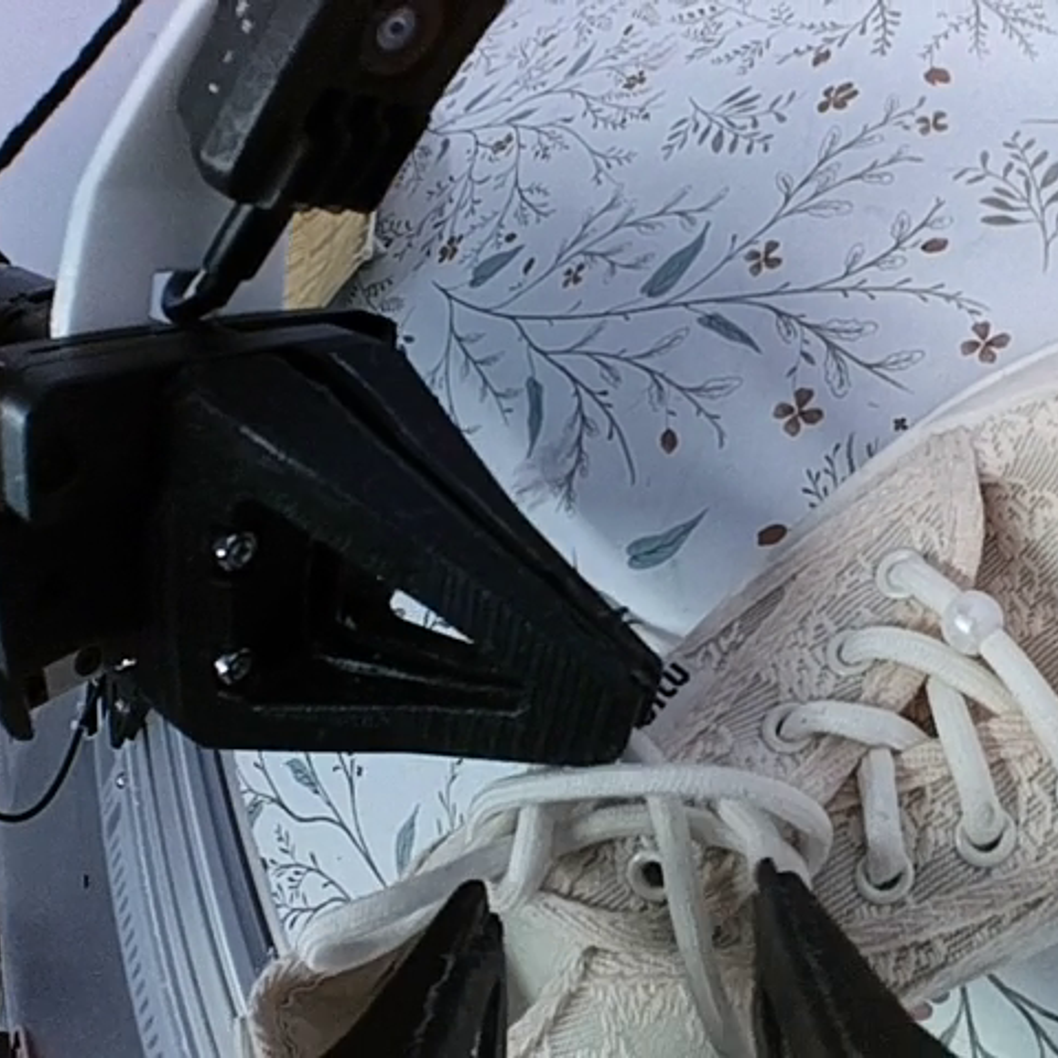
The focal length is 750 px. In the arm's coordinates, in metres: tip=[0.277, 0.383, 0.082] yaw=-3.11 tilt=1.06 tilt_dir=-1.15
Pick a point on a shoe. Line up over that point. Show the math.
Shoe: pixel (1019, 671)
Going straight down, the gripper lands at: (666, 907)
Error right in the image ~ 0.054 m
Error up in the image ~ 0.027 m
Image right, in the arm's axes = (cos(yaw), sin(yaw)) = (cos(-3.11), sin(-3.11)) = (-1.000, -0.032)
Image up, in the arm's axes = (-sin(yaw), cos(yaw)) = (0.032, -1.000)
Move = error right * image right + error up * image up = 0.054 * (-1.000, -0.032) + 0.027 * (0.032, -1.000) = (-0.053, -0.029) m
Goal = tip + move = (0.277, 0.383) + (-0.053, -0.029) = (0.224, 0.354) m
Distance to move = sqrt((-0.053)**2 + (-0.029)**2) = 0.060 m
Lined up before the move (within 0.02 m)? 0.060 >= 0.02, so no
